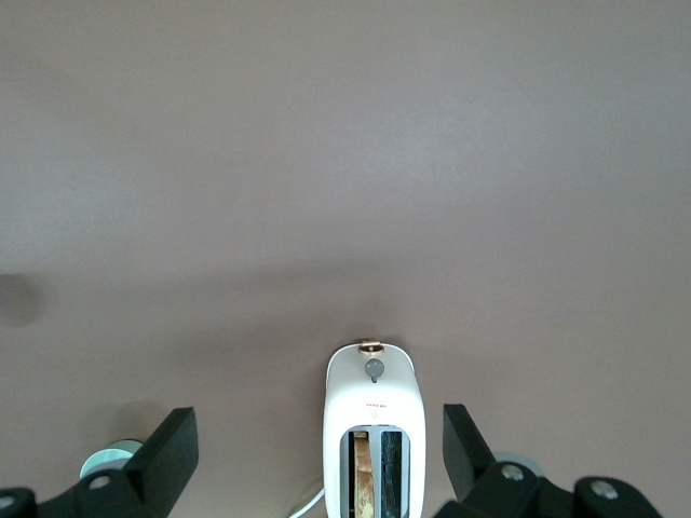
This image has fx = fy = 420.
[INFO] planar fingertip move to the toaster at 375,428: right: 50 mm and down: 210 mm
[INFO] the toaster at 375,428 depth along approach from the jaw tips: 371 mm
